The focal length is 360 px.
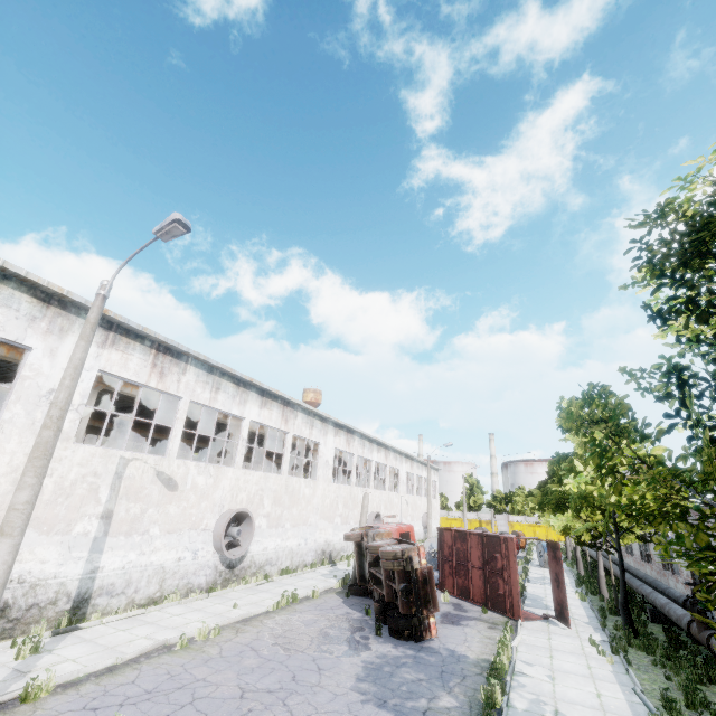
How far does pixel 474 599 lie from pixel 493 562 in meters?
2.23

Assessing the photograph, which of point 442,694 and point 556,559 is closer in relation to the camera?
point 442,694

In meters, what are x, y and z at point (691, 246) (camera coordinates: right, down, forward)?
(3.82, -1.27, 4.10)

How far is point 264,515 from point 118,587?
7.97m

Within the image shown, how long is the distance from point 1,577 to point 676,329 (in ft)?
39.7

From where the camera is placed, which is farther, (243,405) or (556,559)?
(243,405)

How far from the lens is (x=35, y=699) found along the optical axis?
727cm

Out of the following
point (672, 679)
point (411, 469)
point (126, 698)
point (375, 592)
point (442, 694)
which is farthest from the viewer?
point (411, 469)

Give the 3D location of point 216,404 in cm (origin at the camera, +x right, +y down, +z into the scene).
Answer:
(-699, 229, 1767)

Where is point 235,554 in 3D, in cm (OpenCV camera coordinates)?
(-584, 937, 1708)

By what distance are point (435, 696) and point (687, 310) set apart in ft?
32.0

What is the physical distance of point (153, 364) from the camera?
1489cm

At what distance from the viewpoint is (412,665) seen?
10086 millimetres

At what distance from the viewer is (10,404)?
34.8 ft

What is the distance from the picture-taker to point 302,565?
22.6 m

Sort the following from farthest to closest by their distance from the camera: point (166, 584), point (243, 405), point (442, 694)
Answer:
point (243, 405) > point (166, 584) > point (442, 694)

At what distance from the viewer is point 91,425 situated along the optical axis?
26484 mm

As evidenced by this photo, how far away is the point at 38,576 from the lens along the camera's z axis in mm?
10773

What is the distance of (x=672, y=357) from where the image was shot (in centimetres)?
533

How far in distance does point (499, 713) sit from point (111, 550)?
1282 cm

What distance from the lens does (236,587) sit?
16.7 meters

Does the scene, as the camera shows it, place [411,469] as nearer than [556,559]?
No

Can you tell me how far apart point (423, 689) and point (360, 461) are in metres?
30.0
